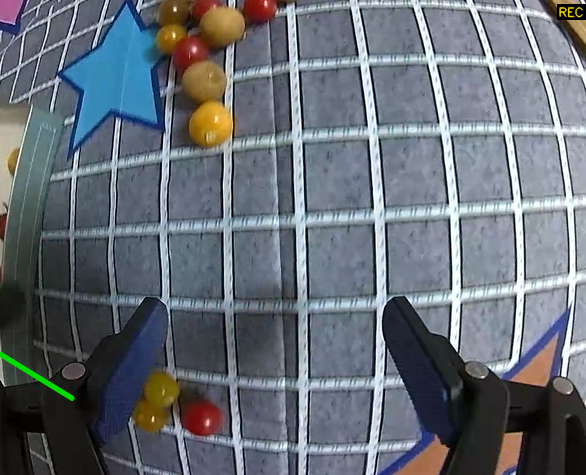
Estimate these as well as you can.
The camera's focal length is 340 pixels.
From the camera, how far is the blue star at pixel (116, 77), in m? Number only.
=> 0.194
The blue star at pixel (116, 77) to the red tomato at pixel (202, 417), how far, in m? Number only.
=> 0.227
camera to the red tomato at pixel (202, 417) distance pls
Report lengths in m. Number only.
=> 0.159
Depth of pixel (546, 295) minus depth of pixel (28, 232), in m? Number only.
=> -0.042
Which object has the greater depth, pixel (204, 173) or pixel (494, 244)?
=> pixel (204, 173)
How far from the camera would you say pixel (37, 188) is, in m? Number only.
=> 0.191
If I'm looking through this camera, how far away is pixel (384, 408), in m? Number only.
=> 0.160
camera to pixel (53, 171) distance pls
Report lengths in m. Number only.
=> 0.202
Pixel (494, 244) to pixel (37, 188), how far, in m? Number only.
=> 0.295
